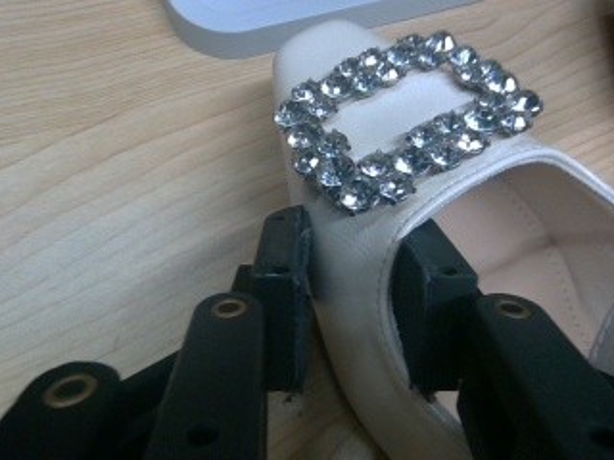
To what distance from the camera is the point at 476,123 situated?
0.089 metres

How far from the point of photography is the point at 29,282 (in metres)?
0.115

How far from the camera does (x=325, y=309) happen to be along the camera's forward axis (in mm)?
94

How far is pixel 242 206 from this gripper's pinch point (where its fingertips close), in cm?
3.9

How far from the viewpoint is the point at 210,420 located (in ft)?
0.166

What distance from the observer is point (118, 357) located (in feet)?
0.365

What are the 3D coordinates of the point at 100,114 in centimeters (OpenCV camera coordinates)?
(-6.9, -3.9, 13.8)

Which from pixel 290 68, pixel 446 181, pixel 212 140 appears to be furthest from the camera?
pixel 212 140

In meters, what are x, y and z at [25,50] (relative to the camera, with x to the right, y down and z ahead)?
(-0.097, -0.062, 0.143)

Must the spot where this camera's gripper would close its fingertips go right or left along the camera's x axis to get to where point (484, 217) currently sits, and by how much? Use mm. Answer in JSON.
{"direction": "right", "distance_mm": 44}

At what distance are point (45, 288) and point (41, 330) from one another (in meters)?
0.012

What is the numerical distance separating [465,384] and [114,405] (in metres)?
0.057

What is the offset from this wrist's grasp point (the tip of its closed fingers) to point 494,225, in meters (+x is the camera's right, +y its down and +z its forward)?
(0.047, -0.009, 0.012)

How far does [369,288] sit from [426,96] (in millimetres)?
47

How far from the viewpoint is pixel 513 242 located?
0.412 ft

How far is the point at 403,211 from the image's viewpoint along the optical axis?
85 mm

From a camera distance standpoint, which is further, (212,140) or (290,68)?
(212,140)

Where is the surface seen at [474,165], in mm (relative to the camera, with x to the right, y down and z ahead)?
(35, -13, 87)

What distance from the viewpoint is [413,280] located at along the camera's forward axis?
7.7cm

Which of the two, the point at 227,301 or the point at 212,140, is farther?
the point at 212,140

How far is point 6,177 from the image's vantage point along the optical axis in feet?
0.410

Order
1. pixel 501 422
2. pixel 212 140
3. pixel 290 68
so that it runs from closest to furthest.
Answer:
pixel 501 422 → pixel 290 68 → pixel 212 140

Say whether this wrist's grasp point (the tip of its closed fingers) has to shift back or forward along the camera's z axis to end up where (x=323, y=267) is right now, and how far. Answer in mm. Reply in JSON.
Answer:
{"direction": "back", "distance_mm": 21}

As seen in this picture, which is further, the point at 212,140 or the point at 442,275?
the point at 212,140

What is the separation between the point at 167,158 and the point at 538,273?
0.121 metres

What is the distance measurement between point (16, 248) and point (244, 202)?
66mm
